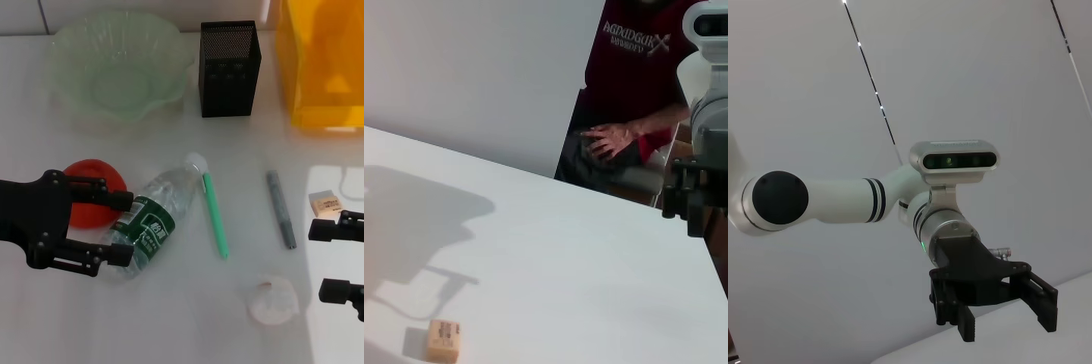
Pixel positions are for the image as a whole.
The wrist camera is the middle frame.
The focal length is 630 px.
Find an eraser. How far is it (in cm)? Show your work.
Position in the image: (444, 341)
Edges: (428, 341), (460, 343)
Span in the image = sqrt((460 - 428)^2 + (343 - 341)^2) = 32 px
True span: about 2.2 cm
Depth = focal length * true span / span in the image = 630 * 2.2 / 32 = 43.3 cm
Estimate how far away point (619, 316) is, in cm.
56.2
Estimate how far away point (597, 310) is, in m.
0.56
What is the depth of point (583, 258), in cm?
65.0
